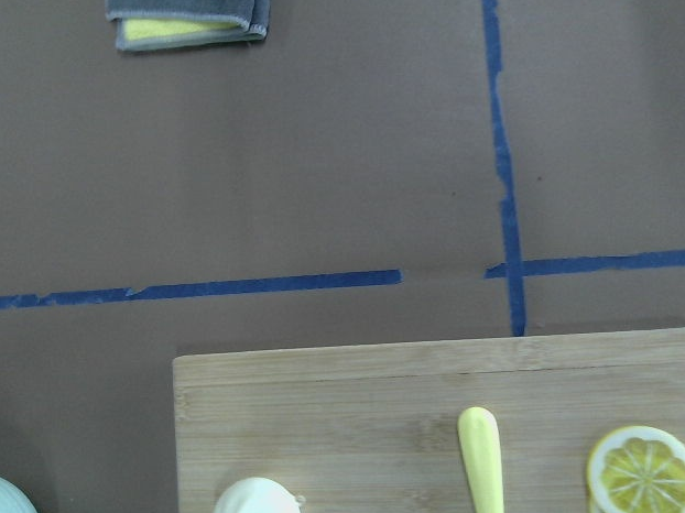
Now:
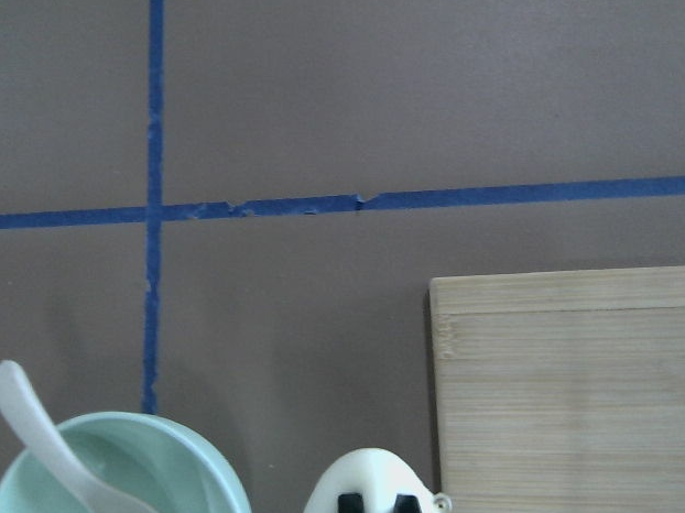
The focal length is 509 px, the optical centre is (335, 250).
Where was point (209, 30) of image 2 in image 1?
[20, 152]
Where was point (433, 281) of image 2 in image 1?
[174, 361]
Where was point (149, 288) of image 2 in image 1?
out of view
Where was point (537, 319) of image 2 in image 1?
[244, 390]
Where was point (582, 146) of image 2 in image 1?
[291, 248]
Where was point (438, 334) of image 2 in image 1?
[176, 402]
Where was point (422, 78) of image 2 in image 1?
[177, 193]
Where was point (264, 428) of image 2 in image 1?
[66, 471]
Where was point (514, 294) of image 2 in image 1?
[229, 370]
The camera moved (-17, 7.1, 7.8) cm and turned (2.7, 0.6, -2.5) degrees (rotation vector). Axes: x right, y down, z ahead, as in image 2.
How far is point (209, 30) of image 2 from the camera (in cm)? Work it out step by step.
Same point in image 1: (20, 152)
Lens distortion: small
With the camera's turn undone = (20, 152) rotated by (-2.7, -0.6, 2.5) degrees = (19, 162)
Shift in x = 19 - 209 = -190 px
Pixels from centre = 19 - 335 = -316 px
Depth = (focal length × move right - pixels from centre × move ahead) / shift = (509 × (-17) - (-316) × 7.8) / (-190) = (-8653 - (-2464.8)) / (-190) = -6188.2 / (-190) = 32.6 cm
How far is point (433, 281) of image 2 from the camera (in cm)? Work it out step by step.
Same point in image 1: (174, 361)
Lens distortion: small
With the camera's turn undone = (174, 361) rotated by (-2.7, -0.6, 2.5) degrees = (161, 379)
Shift in x = 161 - 433 = -272 px
Pixels from centre = 161 - 335 = -174 px
Depth = (focal length × move right - pixels from centre × move ahead) / shift = (509 × (-17) - (-174) × 7.8) / (-272) = (-8653 - (-1357.2)) / (-272) = -7295.8 / (-272) = 26.8 cm
